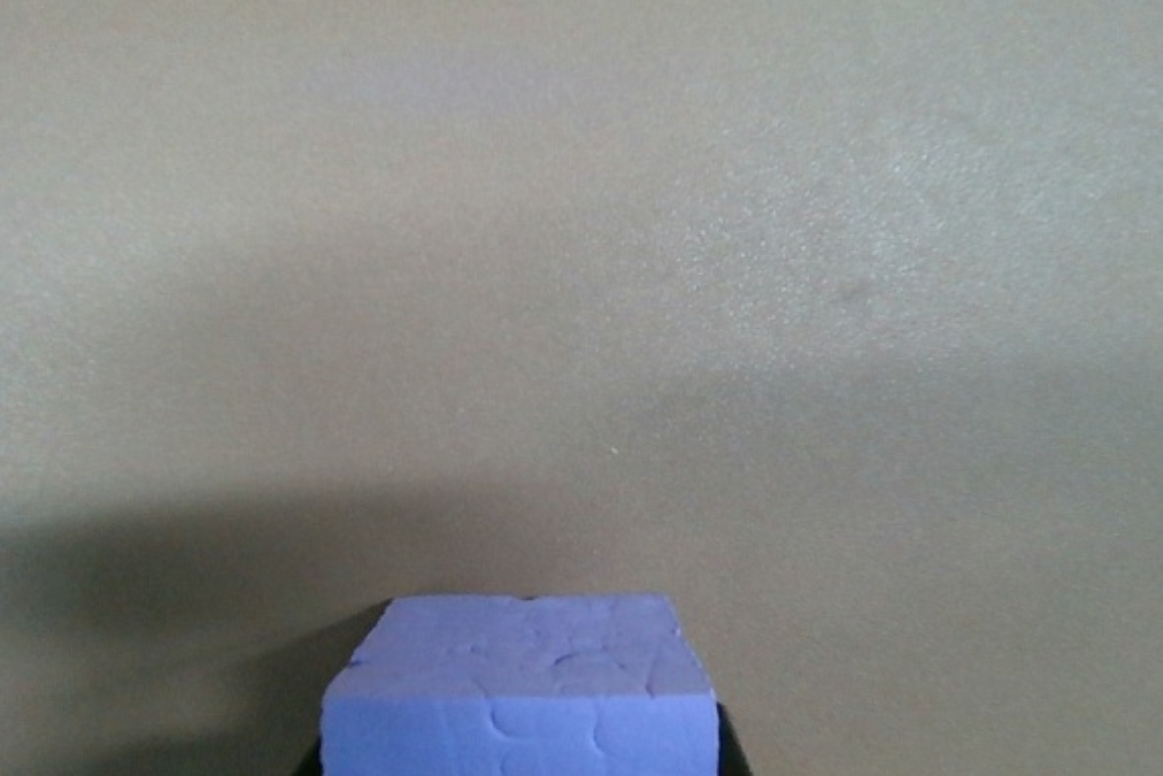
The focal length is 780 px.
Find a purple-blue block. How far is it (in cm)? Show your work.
Pixel: (519, 748)
Opposite edges: (324, 761), (717, 761)
Span in the image = 717 - 324 = 393 px
Physical span: about 5.9 cm
Depth = focal length * physical span / span in the image = 780 * 5.9 / 393 = 11.7 cm
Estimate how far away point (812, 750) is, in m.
0.18
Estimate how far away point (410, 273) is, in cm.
16.9
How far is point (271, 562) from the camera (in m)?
0.17
